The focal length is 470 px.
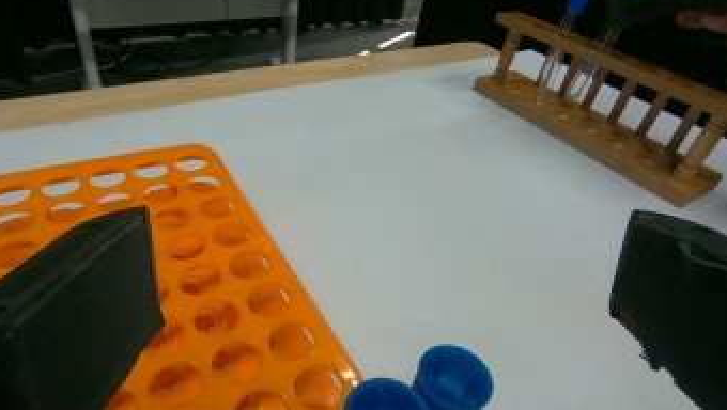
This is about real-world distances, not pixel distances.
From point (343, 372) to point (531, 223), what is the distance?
22.5 cm

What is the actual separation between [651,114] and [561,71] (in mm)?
193

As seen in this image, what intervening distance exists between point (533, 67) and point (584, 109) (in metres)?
0.153

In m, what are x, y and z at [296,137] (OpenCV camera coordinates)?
(-0.058, -0.058, 0.396)

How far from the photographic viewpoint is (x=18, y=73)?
1.384 metres

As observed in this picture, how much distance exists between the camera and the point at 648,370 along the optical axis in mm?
260

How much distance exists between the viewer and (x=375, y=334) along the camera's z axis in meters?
0.249

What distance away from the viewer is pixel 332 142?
1.311 ft

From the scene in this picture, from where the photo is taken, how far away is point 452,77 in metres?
0.557

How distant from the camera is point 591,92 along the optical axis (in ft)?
1.595

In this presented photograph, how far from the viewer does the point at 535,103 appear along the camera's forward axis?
1.615ft

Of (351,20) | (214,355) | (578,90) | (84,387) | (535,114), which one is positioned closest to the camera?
(84,387)

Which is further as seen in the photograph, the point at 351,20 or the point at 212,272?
the point at 351,20

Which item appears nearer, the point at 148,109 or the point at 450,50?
the point at 148,109

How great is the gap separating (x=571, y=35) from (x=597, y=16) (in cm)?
75.6

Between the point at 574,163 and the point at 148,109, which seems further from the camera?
the point at 574,163

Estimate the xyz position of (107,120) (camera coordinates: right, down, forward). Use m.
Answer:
(-0.213, -0.070, 0.374)

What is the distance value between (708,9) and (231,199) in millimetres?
373

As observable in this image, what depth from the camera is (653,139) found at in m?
0.492

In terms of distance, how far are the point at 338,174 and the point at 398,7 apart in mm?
2615

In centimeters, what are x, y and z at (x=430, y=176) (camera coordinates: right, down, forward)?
(5.4, -2.3, 38.0)

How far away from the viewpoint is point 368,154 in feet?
1.284

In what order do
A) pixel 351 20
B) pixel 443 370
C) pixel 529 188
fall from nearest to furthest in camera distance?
pixel 443 370 < pixel 529 188 < pixel 351 20
